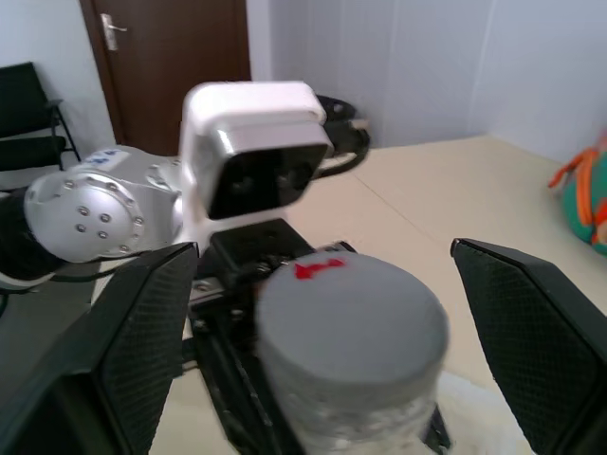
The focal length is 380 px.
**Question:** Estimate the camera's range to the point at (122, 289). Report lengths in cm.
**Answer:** roughly 6.8 centimeters

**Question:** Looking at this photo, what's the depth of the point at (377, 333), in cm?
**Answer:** roughly 8.9 centimeters

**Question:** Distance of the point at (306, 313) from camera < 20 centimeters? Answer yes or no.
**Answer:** yes

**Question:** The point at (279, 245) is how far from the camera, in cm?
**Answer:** roughly 15.6 centimeters

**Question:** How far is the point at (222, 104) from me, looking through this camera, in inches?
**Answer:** roughly 4.6 inches

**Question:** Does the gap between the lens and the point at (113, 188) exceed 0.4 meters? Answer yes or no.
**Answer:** no

